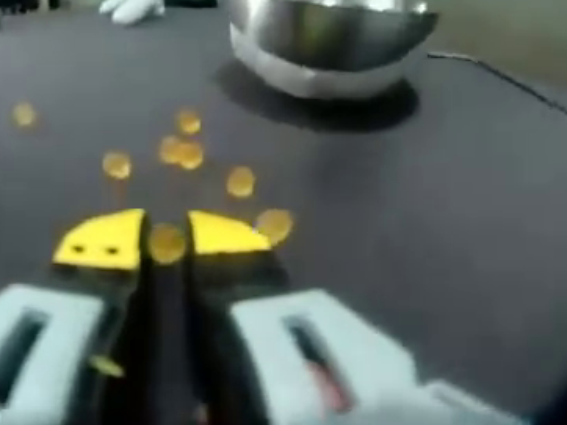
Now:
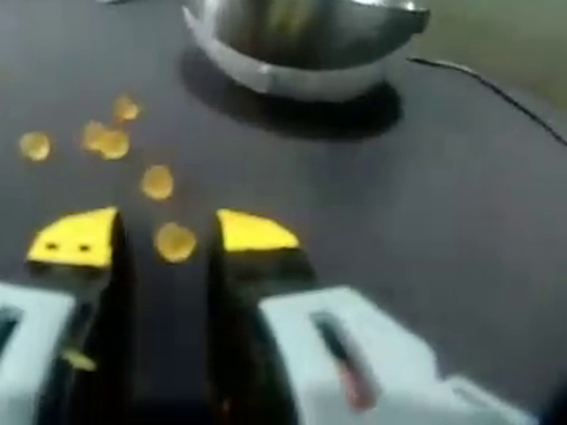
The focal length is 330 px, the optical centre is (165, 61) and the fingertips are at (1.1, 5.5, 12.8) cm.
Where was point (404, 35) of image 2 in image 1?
[419, 35]
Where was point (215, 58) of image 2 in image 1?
[256, 68]
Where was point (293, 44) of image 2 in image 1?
[327, 51]
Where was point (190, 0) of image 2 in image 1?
[235, 17]
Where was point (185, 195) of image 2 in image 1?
[260, 195]
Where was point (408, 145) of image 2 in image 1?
[426, 135]
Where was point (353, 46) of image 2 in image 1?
[377, 48]
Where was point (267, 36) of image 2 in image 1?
[305, 45]
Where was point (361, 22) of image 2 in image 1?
[382, 27]
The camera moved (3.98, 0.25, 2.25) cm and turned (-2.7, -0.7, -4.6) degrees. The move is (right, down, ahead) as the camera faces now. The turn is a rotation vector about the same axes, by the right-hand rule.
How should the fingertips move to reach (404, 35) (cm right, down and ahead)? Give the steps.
Same point in image 1: (419, 35)
Lens distortion: too large to triangulate
Depth ≈ 15.3 cm
Right of the camera ≈ 13.8 cm
Down from the camera ≈ -1.5 cm
From the fingertips = (right, down, depth) − fingertips = (13.8, -1.5, 15.3) − (1.1, 5.5, 12.8) = (12.7, -7.0, 2.5) cm
If I closed now, would that point be between the fingertips? no
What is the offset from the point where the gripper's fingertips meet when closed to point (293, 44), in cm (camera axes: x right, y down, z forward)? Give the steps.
Same point in image 1: (327, 51)
Lens distortion: too large to triangulate
Depth ≈ 16.9 cm
Right of the camera ≈ 6.9 cm
Down from the camera ≈ -0.9 cm
From the fingertips = (right, down, depth) − fingertips = (6.9, -0.9, 16.9) − (1.1, 5.5, 12.8) = (5.8, -6.4, 4.1) cm
If I closed now, would that point be between the fingertips? no
